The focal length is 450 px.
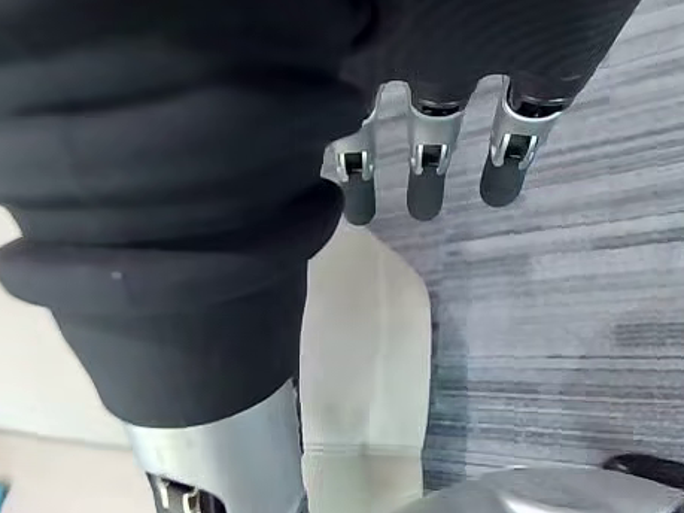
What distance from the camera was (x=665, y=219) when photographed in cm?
58.2

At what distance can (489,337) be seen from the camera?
0.646 metres

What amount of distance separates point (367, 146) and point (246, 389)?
0.107m

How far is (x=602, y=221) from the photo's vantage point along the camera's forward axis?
0.625 m

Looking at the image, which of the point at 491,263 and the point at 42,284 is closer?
the point at 42,284

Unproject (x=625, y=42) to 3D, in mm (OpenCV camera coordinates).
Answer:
(430, -322, 699)

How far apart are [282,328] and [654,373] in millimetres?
638

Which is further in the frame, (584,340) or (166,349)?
(584,340)

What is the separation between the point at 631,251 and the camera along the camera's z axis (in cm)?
59.8

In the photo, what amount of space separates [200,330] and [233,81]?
2.9 cm

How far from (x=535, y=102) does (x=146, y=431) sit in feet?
0.370

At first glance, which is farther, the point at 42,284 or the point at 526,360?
the point at 526,360

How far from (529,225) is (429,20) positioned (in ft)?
2.216

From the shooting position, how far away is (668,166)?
59.6cm

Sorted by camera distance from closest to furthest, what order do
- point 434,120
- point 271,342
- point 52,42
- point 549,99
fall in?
point 52,42 → point 271,342 → point 549,99 → point 434,120

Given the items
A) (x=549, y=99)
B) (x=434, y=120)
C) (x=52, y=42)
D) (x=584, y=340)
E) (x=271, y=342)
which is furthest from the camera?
(x=584, y=340)

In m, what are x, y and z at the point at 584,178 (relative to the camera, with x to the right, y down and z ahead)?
(0.352, -0.112, 0.654)

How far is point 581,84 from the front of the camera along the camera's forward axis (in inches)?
4.03

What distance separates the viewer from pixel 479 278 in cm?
68.9

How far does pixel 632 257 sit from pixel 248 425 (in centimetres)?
67.0

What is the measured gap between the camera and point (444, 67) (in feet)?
0.209

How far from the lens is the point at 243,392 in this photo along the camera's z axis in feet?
0.196

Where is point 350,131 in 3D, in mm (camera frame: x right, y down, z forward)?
(1, -16, 59)
